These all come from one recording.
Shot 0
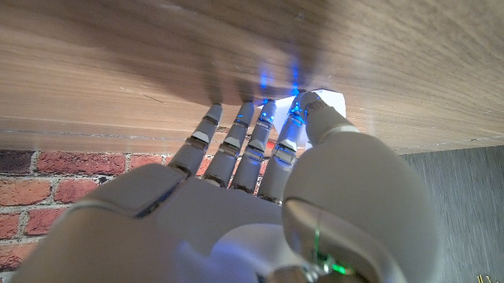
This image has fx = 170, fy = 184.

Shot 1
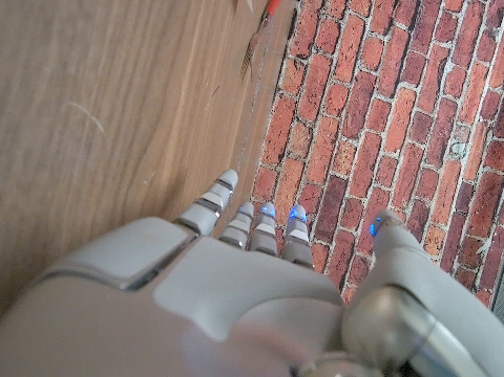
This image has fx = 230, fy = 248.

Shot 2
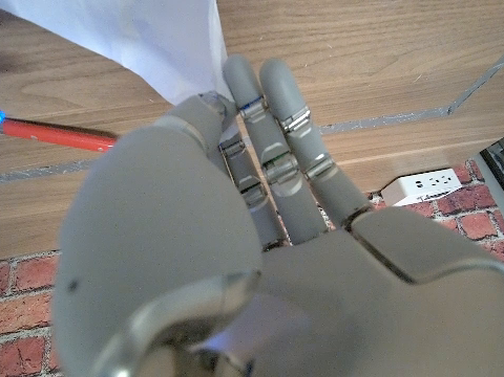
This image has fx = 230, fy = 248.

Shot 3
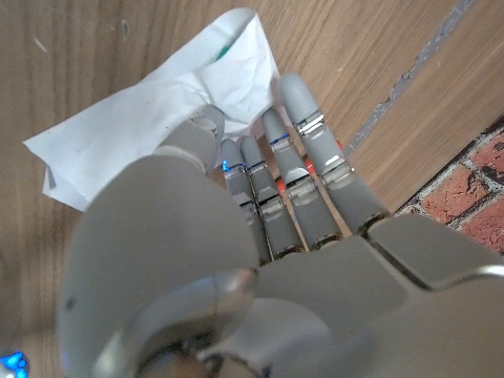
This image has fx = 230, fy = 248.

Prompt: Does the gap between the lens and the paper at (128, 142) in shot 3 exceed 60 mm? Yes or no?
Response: Yes.

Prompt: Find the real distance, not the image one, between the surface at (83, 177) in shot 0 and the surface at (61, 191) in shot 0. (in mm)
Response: Approx. 54 mm.

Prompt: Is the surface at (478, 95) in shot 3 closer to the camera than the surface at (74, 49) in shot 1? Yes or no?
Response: No.

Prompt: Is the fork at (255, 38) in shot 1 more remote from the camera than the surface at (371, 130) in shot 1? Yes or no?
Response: No.

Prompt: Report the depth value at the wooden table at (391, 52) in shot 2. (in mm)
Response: Approx. 233 mm.

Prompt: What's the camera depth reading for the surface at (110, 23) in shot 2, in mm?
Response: Approx. 154 mm.

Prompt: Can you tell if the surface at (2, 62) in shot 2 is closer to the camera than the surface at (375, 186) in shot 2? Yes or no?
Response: Yes.

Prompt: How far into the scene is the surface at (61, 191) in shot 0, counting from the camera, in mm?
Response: Approx. 474 mm.

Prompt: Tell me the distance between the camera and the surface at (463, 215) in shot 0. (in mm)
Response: Approx. 1228 mm.

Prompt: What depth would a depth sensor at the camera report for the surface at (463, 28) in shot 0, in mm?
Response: Approx. 91 mm.

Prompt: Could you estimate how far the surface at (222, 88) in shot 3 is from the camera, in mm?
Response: Approx. 125 mm.

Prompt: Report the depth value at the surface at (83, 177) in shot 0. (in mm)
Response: Approx. 494 mm.

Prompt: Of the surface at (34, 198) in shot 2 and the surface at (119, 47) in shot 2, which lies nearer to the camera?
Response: The surface at (119, 47) in shot 2.

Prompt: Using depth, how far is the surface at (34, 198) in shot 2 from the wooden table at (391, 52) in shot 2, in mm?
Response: Approx. 453 mm.

